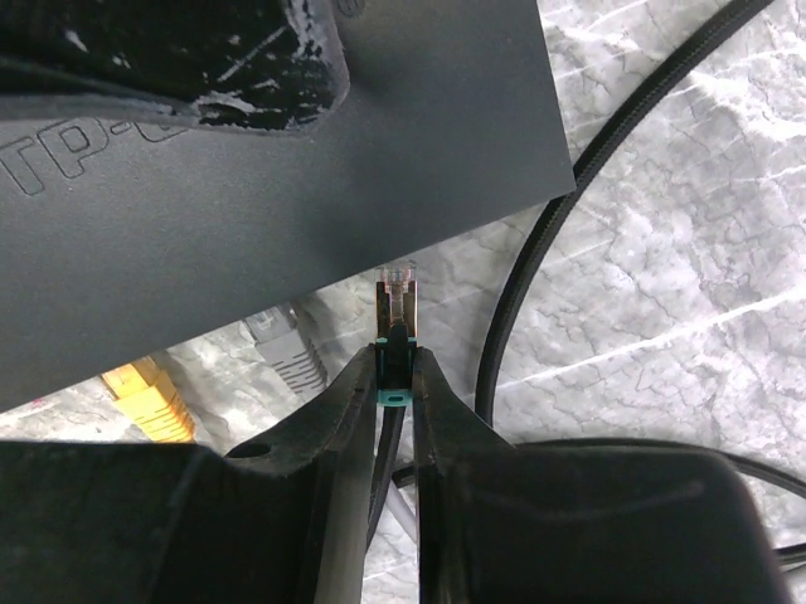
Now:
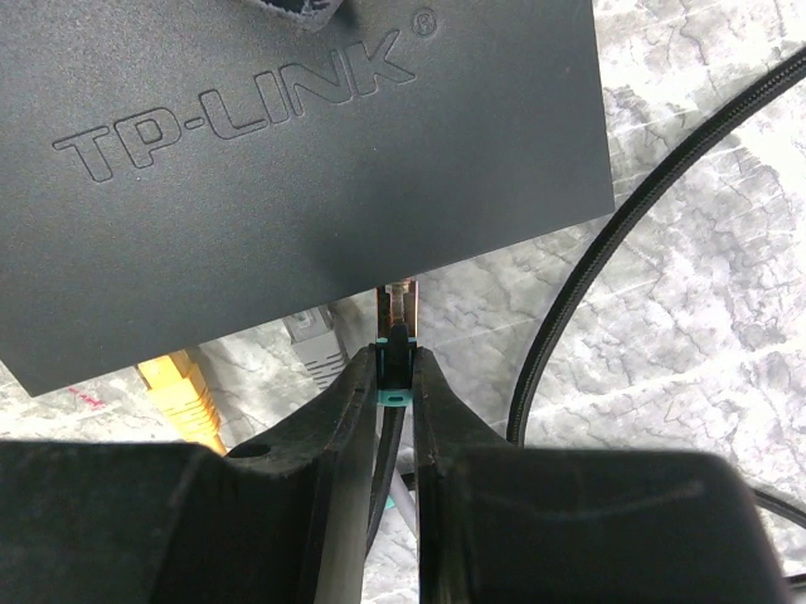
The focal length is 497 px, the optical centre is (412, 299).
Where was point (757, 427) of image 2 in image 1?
[738, 392]
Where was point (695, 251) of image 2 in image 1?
[652, 206]
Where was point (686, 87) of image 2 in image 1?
[624, 24]
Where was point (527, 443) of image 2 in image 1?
[494, 423]
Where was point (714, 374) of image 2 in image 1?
[686, 338]
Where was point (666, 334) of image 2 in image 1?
[629, 298]
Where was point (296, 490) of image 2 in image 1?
on the gripper
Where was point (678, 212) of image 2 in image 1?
[628, 164]
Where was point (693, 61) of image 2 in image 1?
out of view
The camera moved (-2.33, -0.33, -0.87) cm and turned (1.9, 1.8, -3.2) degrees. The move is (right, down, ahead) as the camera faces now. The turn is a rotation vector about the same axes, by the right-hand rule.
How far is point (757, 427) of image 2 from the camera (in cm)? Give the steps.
Same point in image 1: (738, 392)
Lens distortion: small
Corrected for the turn = (738, 392) rotated by (-1.9, -1.8, 3.2) degrees = (712, 425)
Shift in x = 712 − 757 = -45 px
Pixels from centre = 712 − 412 = 300 px
Depth = (focal length × move right − pixels from centre × move ahead) ÷ shift = (497 × (-2.33) − 300 × (-0.87)) ÷ (-45) = (-1158.01 − (-261)) ÷ (-45) = -897.01 ÷ (-45) = 19.9 cm
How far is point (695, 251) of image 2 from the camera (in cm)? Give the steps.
Same point in image 1: (652, 206)
Lens distortion: small
Corrected for the turn = (652, 206) rotated by (-1.9, -1.8, 3.2) degrees = (636, 237)
Shift in x = 636 − 695 = -59 px
Pixels from centre = 636 − 412 = 224 px
Depth = (focal length × move right − pixels from centre × move ahead) ÷ shift = (497 × (-2.33) − 224 × (-0.87)) ÷ (-59) = (-1158.01 − (-194.88)) ÷ (-59) = -963.13 ÷ (-59) = 16.3 cm
